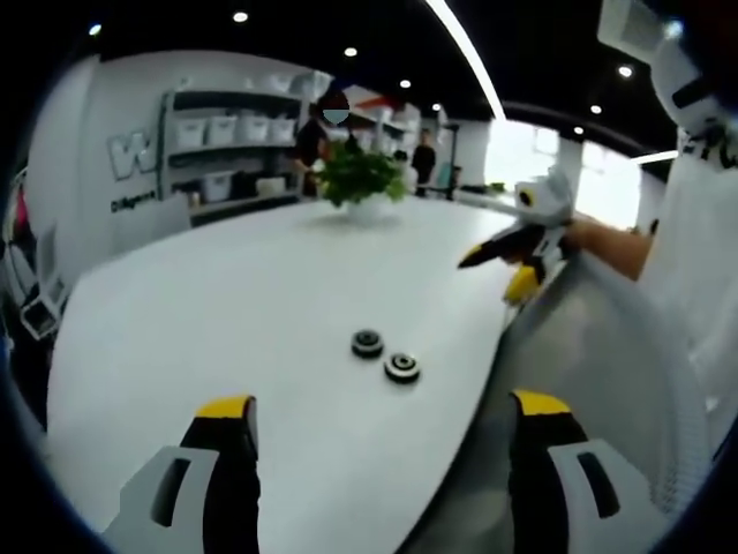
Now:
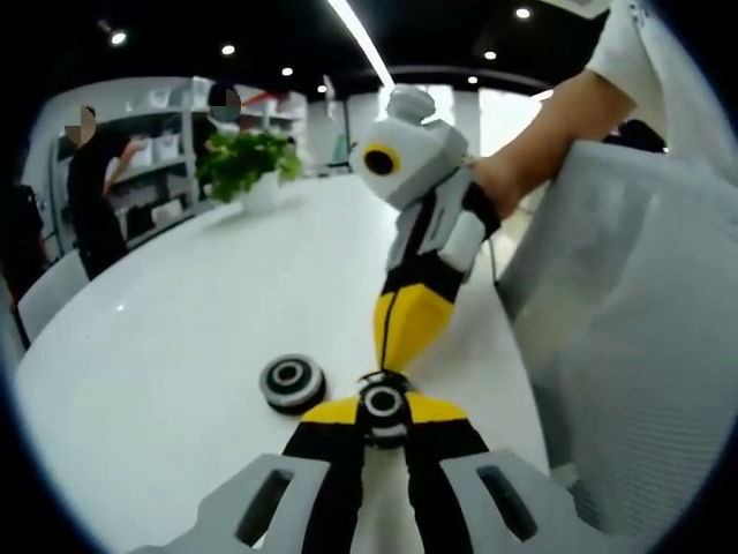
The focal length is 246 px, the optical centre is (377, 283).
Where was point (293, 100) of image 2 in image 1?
[407, 113]
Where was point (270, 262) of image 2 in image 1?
[367, 271]
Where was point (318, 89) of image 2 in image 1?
[433, 106]
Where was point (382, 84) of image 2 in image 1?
[494, 116]
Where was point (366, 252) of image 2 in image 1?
[432, 284]
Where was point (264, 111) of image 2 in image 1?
[379, 117]
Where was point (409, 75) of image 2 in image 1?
[520, 113]
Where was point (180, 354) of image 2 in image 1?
[298, 311]
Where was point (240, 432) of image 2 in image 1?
[331, 356]
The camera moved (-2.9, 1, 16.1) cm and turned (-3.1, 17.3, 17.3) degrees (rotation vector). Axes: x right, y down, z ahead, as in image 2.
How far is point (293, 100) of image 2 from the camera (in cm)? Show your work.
Match in image 1: (407, 113)
Lens distortion: too large to triangulate
Depth by eye ≈ 330.2 cm
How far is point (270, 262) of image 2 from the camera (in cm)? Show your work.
Match in image 1: (367, 271)
Lens distortion: too large to triangulate
Depth by eye ≈ 34.9 cm
